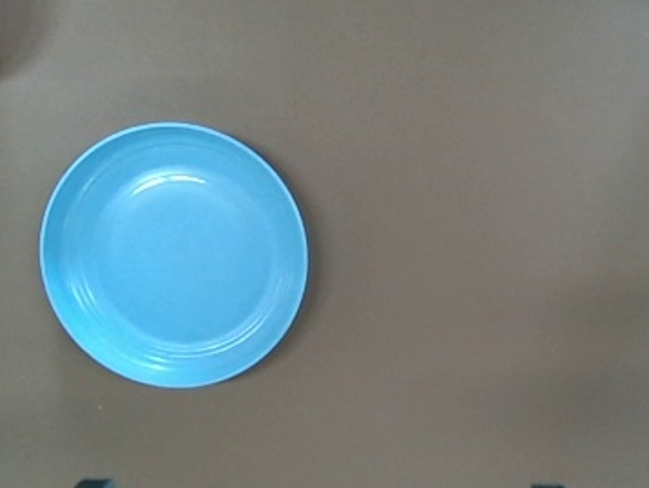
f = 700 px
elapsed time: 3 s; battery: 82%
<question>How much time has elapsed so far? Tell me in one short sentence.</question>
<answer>The elapsed time is 3 seconds.</answer>
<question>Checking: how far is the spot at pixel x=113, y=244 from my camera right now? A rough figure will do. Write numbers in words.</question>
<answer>Fifty-five centimetres.</answer>
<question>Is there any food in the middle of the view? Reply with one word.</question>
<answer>No</answer>
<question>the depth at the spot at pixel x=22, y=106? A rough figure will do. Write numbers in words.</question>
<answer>Fifty-four centimetres.</answer>
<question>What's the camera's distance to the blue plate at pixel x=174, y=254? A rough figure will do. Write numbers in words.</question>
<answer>Fifty-four centimetres.</answer>
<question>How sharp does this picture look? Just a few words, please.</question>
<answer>Slightly soft and grainy.</answer>
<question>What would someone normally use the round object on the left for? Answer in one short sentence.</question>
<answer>It is a plate, normally used for serving or eating food.</answer>
